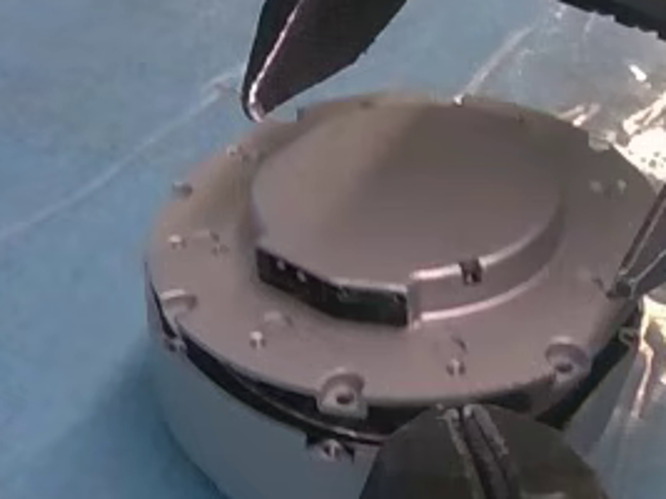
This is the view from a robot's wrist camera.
What's the camera's distance to the motor housing near <238, 445>? Answer in inches. -> 6.3
Estimate how far from the lens the spot at pixel <11, 402> is. Answer in inches. -> 7.8
Along the viewing direction, how far away is the spot at pixel <6, 73>? Answer in inches. -> 11.7
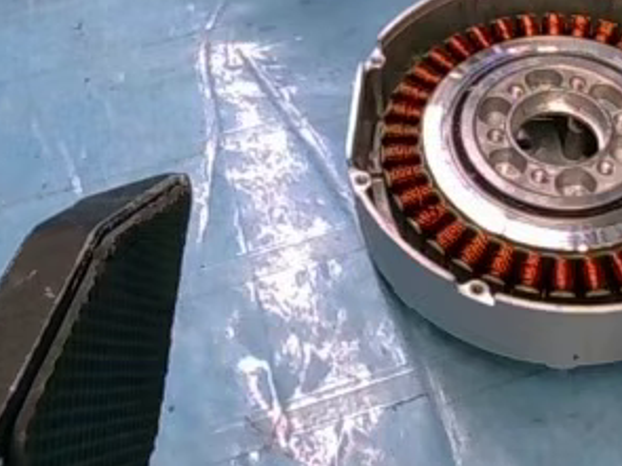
What's the camera's distance to the motor housing near <557, 157>? Answer in inches. -> 7.4
Estimate how far from the lens the spot at pixel <359, 367> is. Answer in inches. -> 7.3
Along the viewing direction, how far away is the spot at pixel <606, 306>? Answer in inches. -> 5.9
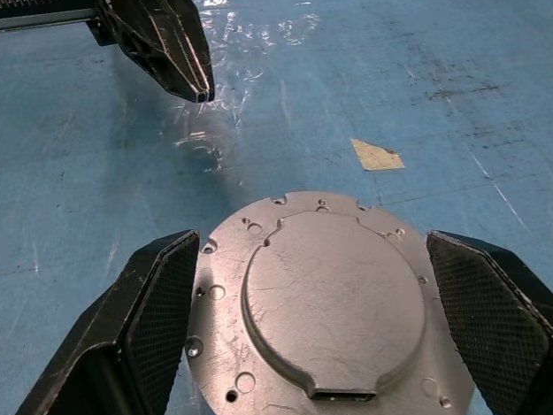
What's the camera's distance to the spot at pixel <62, 265>? Answer in inches. -> 6.4
Estimate how far from the lens the lid near <326, 298> is. Answer in inches. -> 3.4
Along the viewing direction, how far away is the spot at pixel <400, 405>? Answer in inches. -> 3.0
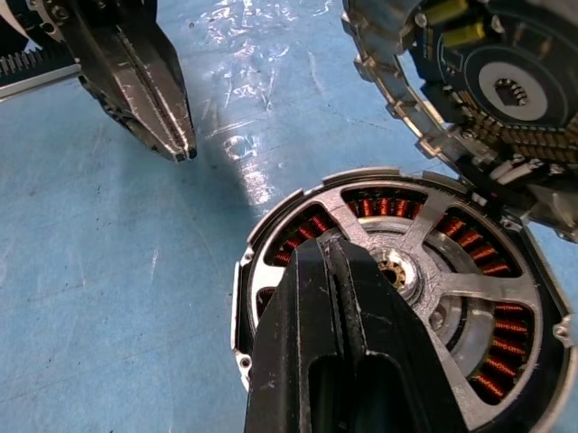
What's the camera's distance to the spot at pixel <403, 30>? Answer in inches. -> 3.4
Estimate how far from the lens the hub near <396, 271> is. Answer in inches. -> 4.0
Along the viewing direction, how far away is the spot at pixel <126, 377>? Answer in inches. -> 5.3
